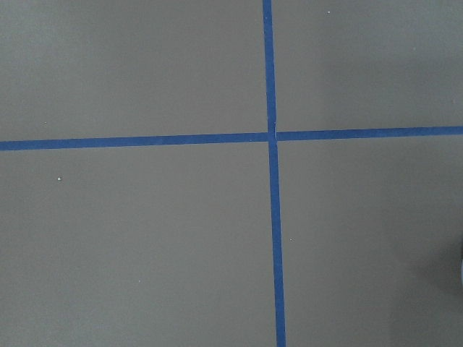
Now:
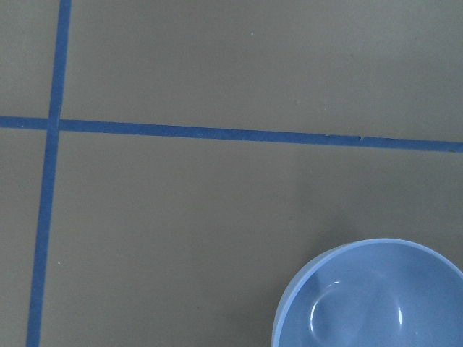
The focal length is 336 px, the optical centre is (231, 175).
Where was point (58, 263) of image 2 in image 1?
[289, 239]
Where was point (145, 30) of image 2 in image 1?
[331, 55]
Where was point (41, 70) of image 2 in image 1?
[258, 95]
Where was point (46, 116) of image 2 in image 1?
[266, 131]
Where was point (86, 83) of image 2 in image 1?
[292, 102]
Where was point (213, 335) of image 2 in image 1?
[405, 284]
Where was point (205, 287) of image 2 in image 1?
[395, 249]
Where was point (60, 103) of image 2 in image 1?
[275, 120]
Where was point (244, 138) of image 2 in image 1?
[415, 134]
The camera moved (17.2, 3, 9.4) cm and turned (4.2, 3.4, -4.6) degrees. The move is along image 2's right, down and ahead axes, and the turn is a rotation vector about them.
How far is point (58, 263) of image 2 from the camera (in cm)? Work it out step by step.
In image 1: (289, 239)
Lens distortion: small
Corrected for the turn = (289, 239) rotated by (-4.2, -3.4, 4.6) degrees = (263, 268)
Parallax in x = 263 − 58 = 205 px
Pixels from centre = 263 − 231 = 32 px
Depth = (focal length × move right − pixels from centre × move ahead) ÷ parallax = (336 × 17.2 − 32 × 9.4) ÷ 205 = (5779.2 − 300.8) ÷ 205 = 5478.4 ÷ 205 = 26.7 cm
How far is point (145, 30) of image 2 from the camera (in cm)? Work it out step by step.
In image 1: (331, 55)
Lens distortion: small
Corrected for the turn = (331, 55) rotated by (-4.2, -3.4, 4.6) degrees = (316, 91)
Parallax in x = 316 − 145 = 171 px
Pixels from centre = 316 − 231 = 85 px
Depth = (focal length × move right − pixels from centre × move ahead) ÷ parallax = (336 × 17.2 − 85 × 9.4) ÷ 171 = (5779.2 − 799) ÷ 171 = 4980.2 ÷ 171 = 29.1 cm
